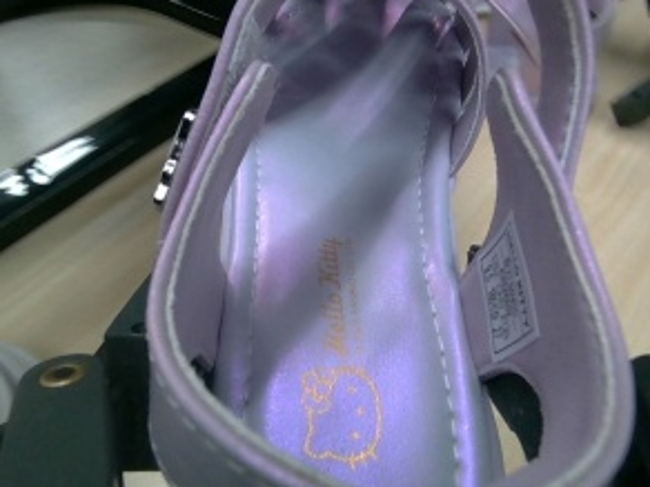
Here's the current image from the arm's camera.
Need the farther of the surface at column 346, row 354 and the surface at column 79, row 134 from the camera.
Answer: The surface at column 79, row 134
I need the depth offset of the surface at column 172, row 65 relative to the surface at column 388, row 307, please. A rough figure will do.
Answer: About 21 centimetres
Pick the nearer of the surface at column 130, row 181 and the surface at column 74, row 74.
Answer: The surface at column 130, row 181
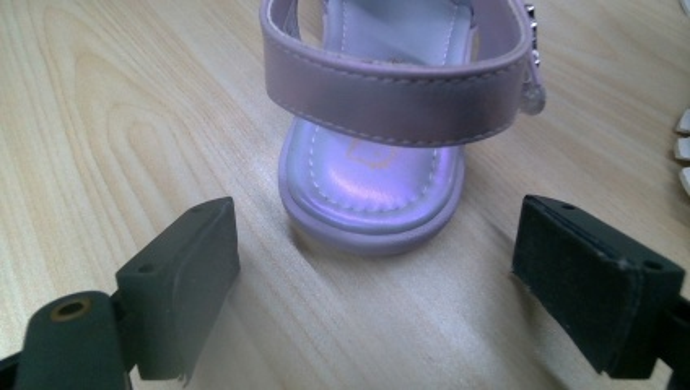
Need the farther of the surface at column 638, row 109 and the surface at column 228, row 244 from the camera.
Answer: The surface at column 638, row 109
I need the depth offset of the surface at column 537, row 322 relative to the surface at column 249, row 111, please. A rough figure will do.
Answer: About -4 centimetres
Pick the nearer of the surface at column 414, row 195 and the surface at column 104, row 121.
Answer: The surface at column 414, row 195
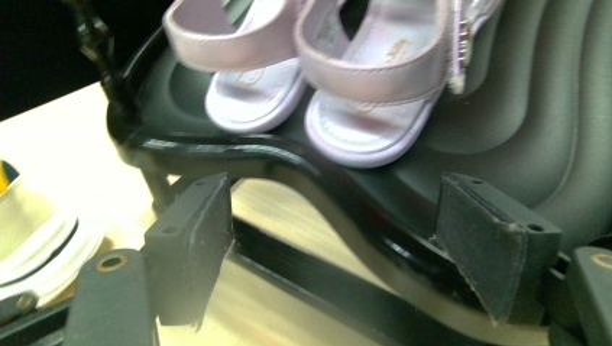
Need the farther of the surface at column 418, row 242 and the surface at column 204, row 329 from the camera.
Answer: The surface at column 204, row 329
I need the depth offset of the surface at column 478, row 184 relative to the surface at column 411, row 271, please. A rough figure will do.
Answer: About -3 centimetres
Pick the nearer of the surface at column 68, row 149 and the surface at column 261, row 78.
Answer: The surface at column 261, row 78
